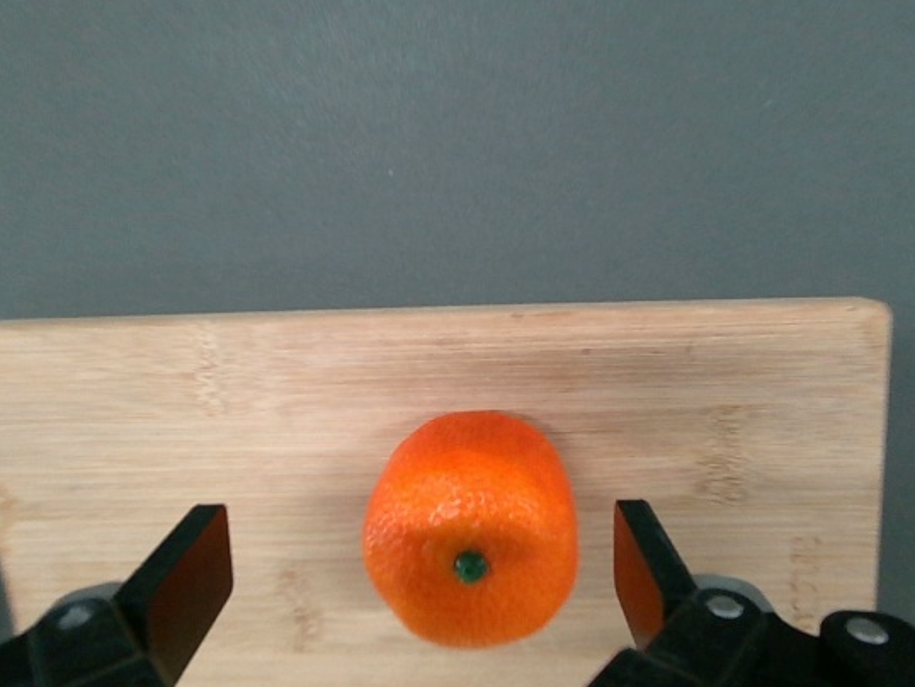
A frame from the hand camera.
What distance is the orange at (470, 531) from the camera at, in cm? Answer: roughly 18.3 cm
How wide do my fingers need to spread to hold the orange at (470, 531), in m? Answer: roughly 0.063 m
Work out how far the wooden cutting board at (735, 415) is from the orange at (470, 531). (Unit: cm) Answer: roughly 10.7 cm
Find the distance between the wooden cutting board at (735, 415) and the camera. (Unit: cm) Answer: roughly 23.0 cm
